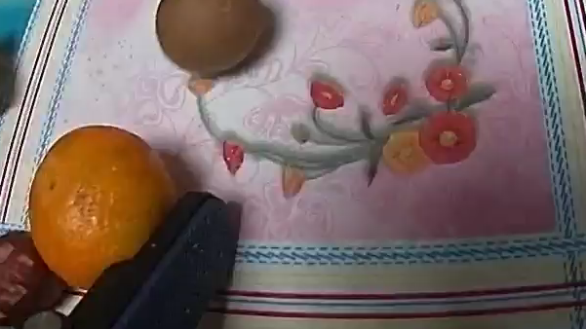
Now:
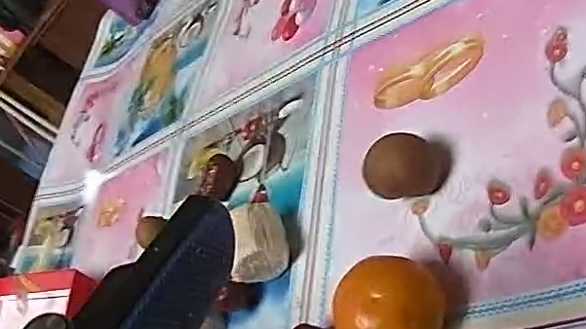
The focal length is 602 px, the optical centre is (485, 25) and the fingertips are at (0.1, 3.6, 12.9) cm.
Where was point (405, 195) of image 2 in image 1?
[198, 64]
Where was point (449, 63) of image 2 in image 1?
out of view
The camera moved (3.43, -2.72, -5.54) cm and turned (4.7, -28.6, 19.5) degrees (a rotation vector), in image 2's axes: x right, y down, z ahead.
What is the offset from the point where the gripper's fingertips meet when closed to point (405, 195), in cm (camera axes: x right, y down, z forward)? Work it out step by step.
Same point in image 1: (198, 64)
Lens distortion: too large to triangulate
Depth ≈ 19.5 cm
Right of the camera ≈ -2.7 cm
Down from the camera ≈ 5.7 cm
From the fingertips = (right, down, depth) − fingertips = (-2.7, 5.7, 19.5) − (0.1, 3.6, 12.9) = (-2.8, 2.1, 6.6) cm
Between the fingers? no
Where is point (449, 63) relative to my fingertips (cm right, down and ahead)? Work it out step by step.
Same point in image 1: out of view, so can't triangulate
Depth ≈ 23.3 cm
Right of the camera = (x − centre x) × depth ÷ focal length = (449 − 485) × 23.3 ÷ 602 = -1.4 cm
Down from the camera = (y − centre y) × depth ÷ focal length = (63 − 25) × 23.3 ÷ 602 = 1.5 cm
From the fingertips = (right, down, depth) − fingertips = (-1.4, 1.5, 23.3) − (0.1, 3.6, 12.9) = (-1.5, -2.1, 10.4) cm
Between the fingers? no
